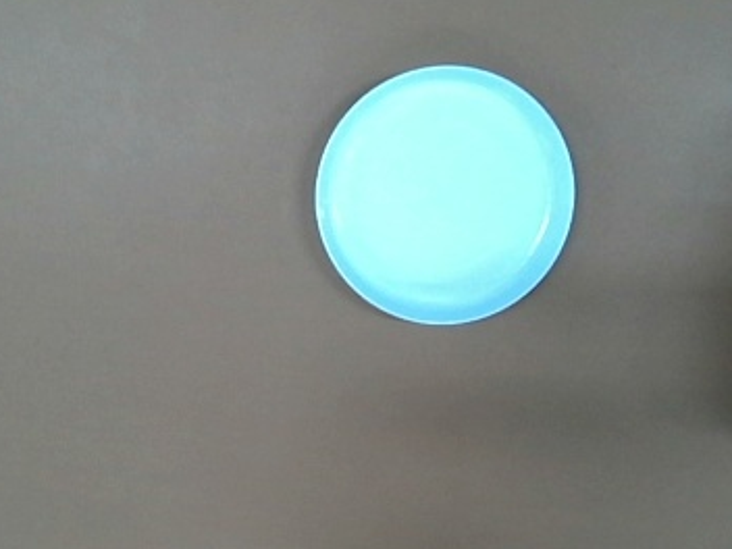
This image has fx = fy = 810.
[request] Tell me the distance from the viewpoint to the blue plate. I need it in millimeters.
[reply] 588 mm
[request] What does the blue plate measure across (millimeters)?
[reply] 184 mm
